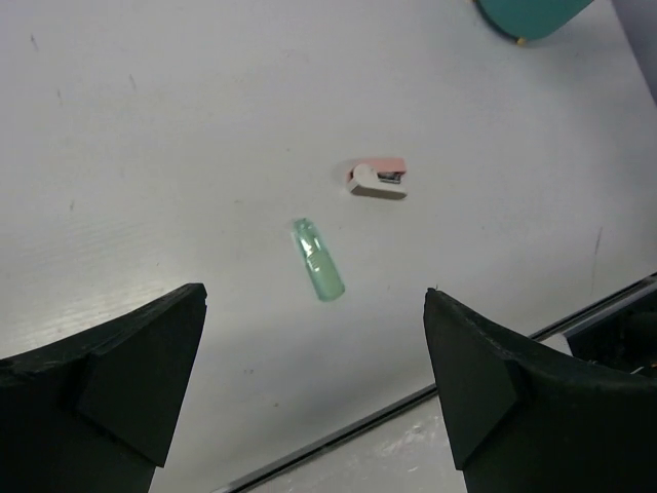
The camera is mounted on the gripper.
[INFO] the spot at 543,234/the spot at 21,40 closer to camera: the spot at 21,40
[INFO] greater camera distance (the spot at 519,88, the spot at 277,477): the spot at 519,88
[INFO] measured depth of the spot at 189,102: 39.5 cm
[INFO] measured depth of the spot at 131,159: 36.8 cm
[INFO] measured depth of the spot at 399,366: 41.2 cm
